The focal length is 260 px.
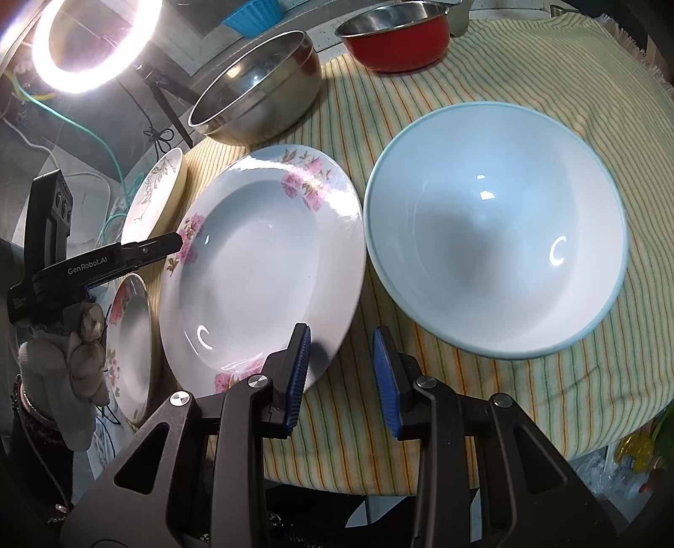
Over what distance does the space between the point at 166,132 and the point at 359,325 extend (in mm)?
615

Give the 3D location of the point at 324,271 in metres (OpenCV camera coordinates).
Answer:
(-0.008, 0.002, 0.141)

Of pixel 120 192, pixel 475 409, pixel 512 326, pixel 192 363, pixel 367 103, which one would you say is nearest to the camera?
pixel 475 409

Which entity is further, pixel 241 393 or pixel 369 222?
pixel 369 222

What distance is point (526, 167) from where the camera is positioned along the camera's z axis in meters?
0.095

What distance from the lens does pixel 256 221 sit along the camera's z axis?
197 mm

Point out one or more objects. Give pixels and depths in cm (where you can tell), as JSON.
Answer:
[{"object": "light blue bowl", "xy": [497, 252], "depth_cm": 11.9}, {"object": "ring light", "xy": [88, 38]}, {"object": "red bowl", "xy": [396, 36]}]

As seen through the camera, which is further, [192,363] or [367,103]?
[367,103]

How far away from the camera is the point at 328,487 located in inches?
4.88

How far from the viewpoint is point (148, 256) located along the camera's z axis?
6.75 inches

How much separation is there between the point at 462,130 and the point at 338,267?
0.094 meters

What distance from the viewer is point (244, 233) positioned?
20.0 cm

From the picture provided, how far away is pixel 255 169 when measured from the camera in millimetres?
196

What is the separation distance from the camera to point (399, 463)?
114 mm

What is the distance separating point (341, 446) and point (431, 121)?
183mm

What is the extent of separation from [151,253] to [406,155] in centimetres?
20.1

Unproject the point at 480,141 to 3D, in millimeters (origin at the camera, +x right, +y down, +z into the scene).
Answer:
(68, -60, 100)

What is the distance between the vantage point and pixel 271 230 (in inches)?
7.35
